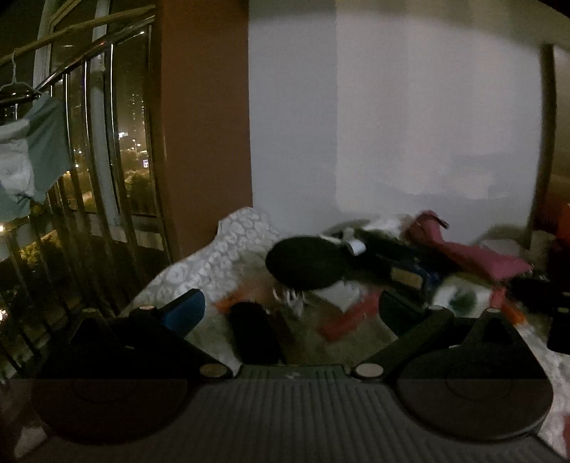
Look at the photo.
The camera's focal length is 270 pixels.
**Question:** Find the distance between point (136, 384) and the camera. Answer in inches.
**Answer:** 1.9 inches

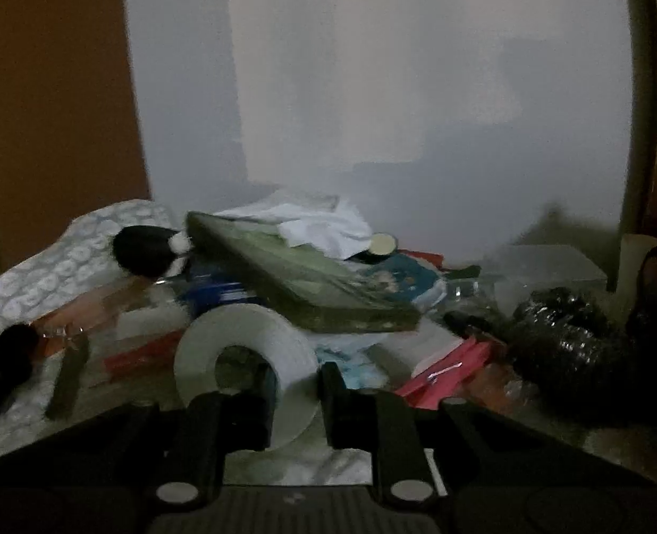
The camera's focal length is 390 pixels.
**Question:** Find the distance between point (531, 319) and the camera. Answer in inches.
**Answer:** 6.7 inches

